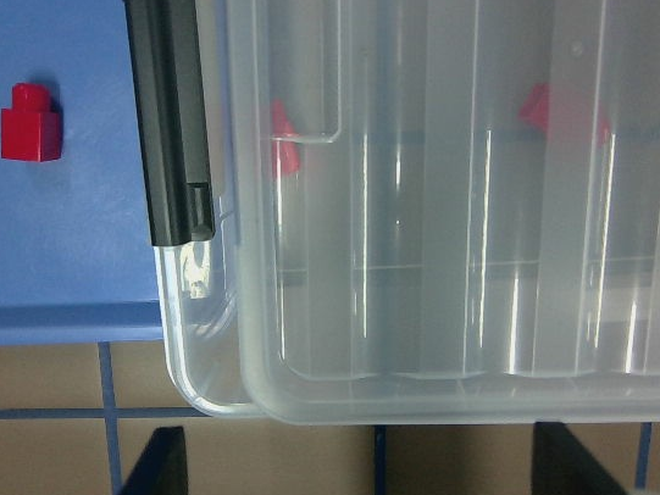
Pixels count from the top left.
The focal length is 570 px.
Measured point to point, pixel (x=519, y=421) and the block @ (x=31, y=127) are 38.3 centimetres apart.
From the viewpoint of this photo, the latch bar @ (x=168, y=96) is 27.1 centimetres away.
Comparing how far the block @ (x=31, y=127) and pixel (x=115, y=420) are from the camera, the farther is pixel (x=115, y=420).
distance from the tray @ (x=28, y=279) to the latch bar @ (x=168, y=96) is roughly 27.8 centimetres
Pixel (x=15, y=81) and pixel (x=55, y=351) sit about 22.5 centimetres from each other.
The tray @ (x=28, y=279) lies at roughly 46.4 centimetres from the camera.
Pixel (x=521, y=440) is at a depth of 50.7 centimetres.
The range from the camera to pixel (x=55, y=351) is 47.9 centimetres.
